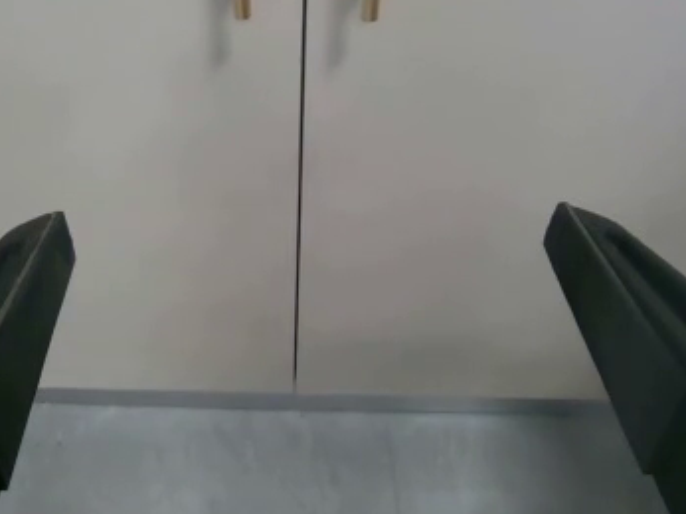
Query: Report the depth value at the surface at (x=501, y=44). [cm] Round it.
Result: 43cm
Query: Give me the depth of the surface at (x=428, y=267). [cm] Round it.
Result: 57cm
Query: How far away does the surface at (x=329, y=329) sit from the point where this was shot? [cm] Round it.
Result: 61cm
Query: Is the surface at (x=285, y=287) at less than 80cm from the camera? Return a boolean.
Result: True
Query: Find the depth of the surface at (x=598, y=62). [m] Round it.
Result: 0.44m
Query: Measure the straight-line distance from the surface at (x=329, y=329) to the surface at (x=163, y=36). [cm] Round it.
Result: 31cm
